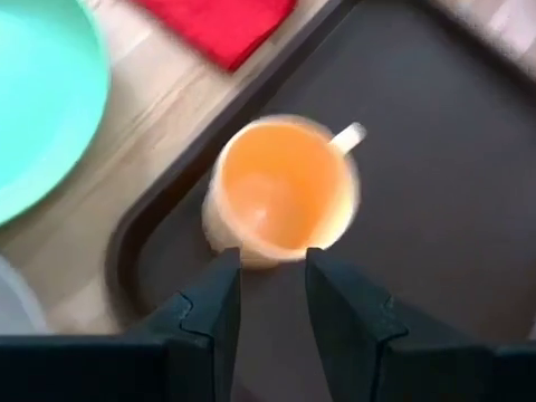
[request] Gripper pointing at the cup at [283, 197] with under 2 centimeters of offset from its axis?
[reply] No.
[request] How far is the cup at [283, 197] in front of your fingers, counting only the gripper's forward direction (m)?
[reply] 0.182
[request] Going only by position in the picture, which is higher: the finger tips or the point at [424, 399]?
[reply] The finger tips.
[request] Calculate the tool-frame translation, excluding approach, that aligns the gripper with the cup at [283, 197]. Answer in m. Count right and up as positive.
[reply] 0.020, -0.040
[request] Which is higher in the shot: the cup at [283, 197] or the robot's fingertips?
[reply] The cup at [283, 197].
